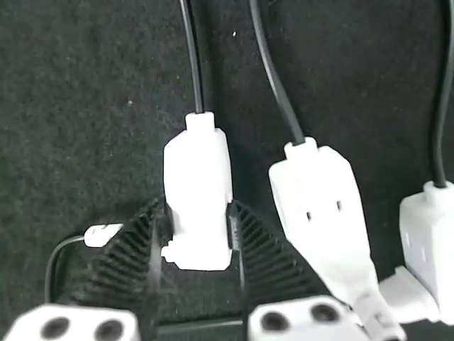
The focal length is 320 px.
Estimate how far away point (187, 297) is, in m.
0.16
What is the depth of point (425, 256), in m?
0.13
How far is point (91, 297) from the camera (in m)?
0.08
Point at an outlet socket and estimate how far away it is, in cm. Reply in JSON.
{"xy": [323, 206], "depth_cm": 11.6}
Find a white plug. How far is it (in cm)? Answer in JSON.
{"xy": [198, 164], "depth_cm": 11.6}
